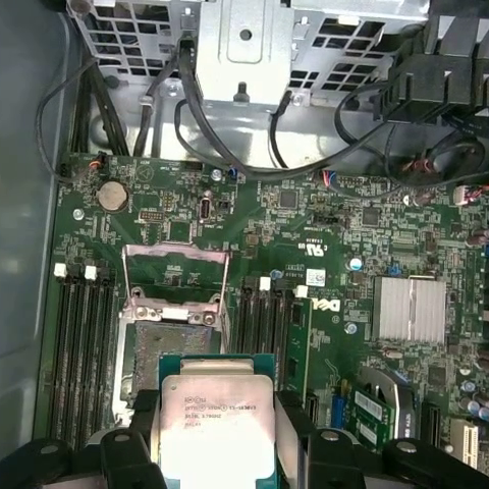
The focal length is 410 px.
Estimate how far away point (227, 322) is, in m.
0.276
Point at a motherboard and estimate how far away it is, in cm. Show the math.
Position in the image: (378, 297)
Endpoints: (47, 297), (482, 330)
Size in pixels = sqrt((482 - 47)^2 + (330 - 297)^2) = 436 px
Physical size: about 30.0 cm
Depth = focal length * physical size / size in pixels = 410 * 30.0 / 436 = 28.2 cm
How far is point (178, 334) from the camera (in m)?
0.274
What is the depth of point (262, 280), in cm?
26.1
